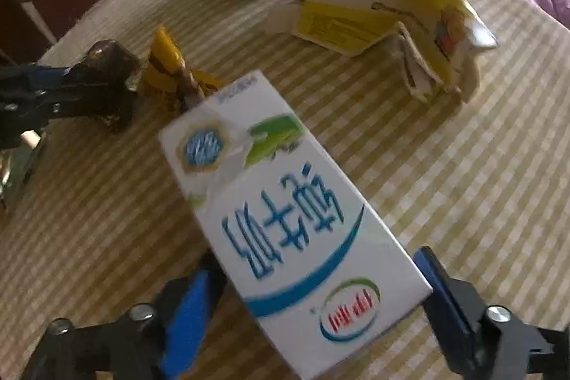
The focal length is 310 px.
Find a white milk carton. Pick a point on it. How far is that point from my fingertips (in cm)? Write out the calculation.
Where the fingertips would meet: pixel (321, 258), depth ≈ 12.9 cm
White milk carton: pixel (278, 207), depth ≈ 8.9 cm
Ahead = object depth − fingertip depth = 8.9 − 12.9 = -4.0 cm
Right of the fingertips ≈ -1.3 cm
Down from the fingertips ≈ -2.7 cm
Total distance = √(ahead² + right² + down²) = √((-4.0)² + (-1.3)² + (-2.7)²) = 5.0 cm
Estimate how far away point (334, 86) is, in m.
0.149
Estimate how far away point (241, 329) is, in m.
0.106
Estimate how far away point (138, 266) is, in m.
0.118
